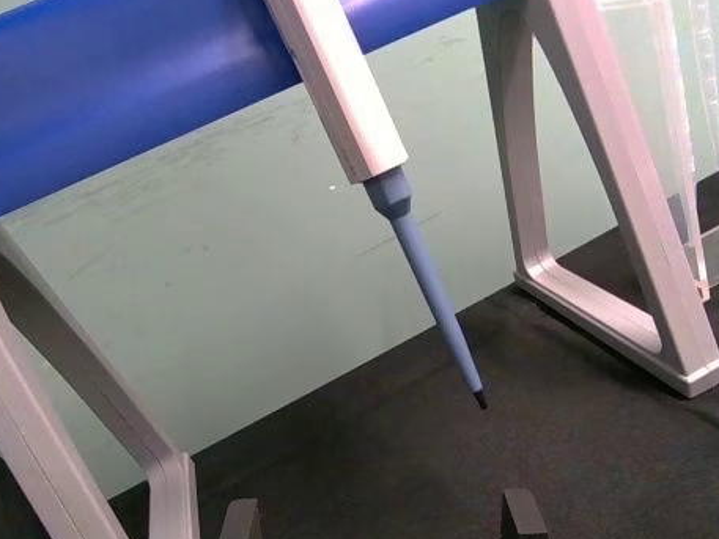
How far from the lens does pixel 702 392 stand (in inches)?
11.73

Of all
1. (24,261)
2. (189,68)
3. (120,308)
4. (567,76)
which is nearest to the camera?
(189,68)

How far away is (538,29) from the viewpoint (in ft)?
0.885

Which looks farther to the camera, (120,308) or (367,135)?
(120,308)

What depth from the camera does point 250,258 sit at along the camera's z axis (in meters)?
0.685

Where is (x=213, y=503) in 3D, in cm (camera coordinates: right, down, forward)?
(-8.7, 13.9, 36.5)

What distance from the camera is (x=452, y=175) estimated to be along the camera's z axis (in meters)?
0.745

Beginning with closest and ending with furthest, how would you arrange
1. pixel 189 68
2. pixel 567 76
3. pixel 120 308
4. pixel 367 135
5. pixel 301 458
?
pixel 367 135 → pixel 189 68 → pixel 567 76 → pixel 301 458 → pixel 120 308

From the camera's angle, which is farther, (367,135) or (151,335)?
(151,335)

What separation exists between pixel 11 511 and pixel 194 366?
22.5 cm

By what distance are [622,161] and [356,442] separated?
211 mm

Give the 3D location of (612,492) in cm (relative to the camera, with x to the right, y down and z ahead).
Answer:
(11.1, 9.8, 27.0)

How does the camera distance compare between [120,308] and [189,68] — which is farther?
[120,308]

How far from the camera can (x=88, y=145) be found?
24.4 centimetres

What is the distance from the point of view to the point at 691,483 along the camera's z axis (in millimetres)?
260

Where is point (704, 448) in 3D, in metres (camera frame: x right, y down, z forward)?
(0.152, 0.079, 0.272)

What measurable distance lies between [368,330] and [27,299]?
497 mm

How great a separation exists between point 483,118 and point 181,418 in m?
0.499

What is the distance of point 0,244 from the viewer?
0.278 m

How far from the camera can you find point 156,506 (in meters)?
0.365

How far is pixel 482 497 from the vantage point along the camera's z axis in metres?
0.292

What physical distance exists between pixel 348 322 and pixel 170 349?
0.206 metres

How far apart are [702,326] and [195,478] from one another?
0.305 metres
